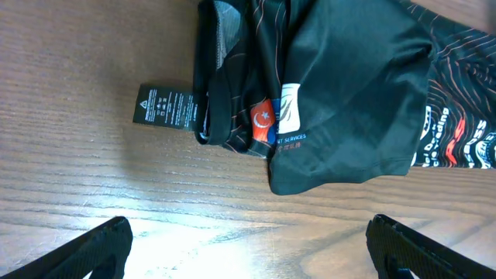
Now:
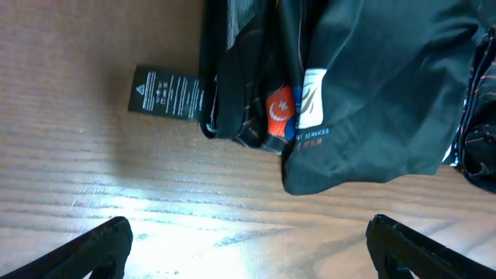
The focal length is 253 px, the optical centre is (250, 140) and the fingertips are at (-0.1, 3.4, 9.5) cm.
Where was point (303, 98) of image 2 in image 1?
[281, 107]
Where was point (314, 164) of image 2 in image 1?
[295, 165]
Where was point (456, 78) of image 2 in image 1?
[416, 89]
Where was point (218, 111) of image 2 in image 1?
[209, 121]
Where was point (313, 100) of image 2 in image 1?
[290, 109]
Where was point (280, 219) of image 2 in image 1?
[268, 218]
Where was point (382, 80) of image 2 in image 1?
[351, 93]
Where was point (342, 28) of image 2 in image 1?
[311, 50]
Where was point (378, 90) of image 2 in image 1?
[348, 100]
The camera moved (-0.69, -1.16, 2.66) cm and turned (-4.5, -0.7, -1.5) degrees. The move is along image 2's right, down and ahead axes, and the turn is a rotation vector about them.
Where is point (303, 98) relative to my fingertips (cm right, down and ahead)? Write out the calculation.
Same point in image 1: (281, 107)
Lens distortion: small
Corrected for the turn = (281, 107) rotated by (4.5, 0.7, 1.5) degrees = (286, 87)
Parallax in x = 286 - 303 = -17 px
Pixels from centre = 286 - 250 = 36 px
Depth = (focal length × move right - pixels from centre × move ahead) / parallax = (253 × (-0.69) - 36 × 2.66) / (-17) = (-174.57 - 95.76) / (-17) = -270.33 / (-17) = 15.9 cm
Right of the camera = (x - centre x) × depth / focal length = (303 - 250) × 15.9 / 253 = 3.3 cm
Down from the camera = (y - centre y) × depth / focal length = (98 - 140) × 15.9 / 253 = -2.6 cm
Offset = (right, down, depth) - fingertips = (3.3, -2.6, 15.9) - (-0.1, 3.4, 9.5) = (3.4, -6.0, 6.4) cm
Between the fingers? no
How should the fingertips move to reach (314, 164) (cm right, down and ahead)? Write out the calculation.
Same point in image 1: (295, 165)
Lens distortion: small
Corrected for the turn = (295, 165) rotated by (4.5, 0.7, 1.5) degrees = (298, 146)
Parallax in y = 146 - 164 = -18 px
Pixels from centre = 146 - 140 = 6 px
Depth = (focal length × move down - pixels from centre × move ahead) / parallax = (253 × (-1.16) - 6 × 2.66) / (-18) = (-293.48 - 15.96) / (-18) = -309.44 / (-18) = 17.2 cm
Right of the camera = (x - centre x) × depth / focal length = (314 - 250) × 17.2 / 253 = 4.4 cm
Down from the camera = (y - centre y) × depth / focal length = (164 - 140) × 17.2 / 253 = 1.6 cm
Offset = (right, down, depth) - fingertips = (4.4, 1.6, 17.2) - (-0.1, 3.4, 9.5) = (4.5, -1.8, 7.7) cm
Between the fingers? no
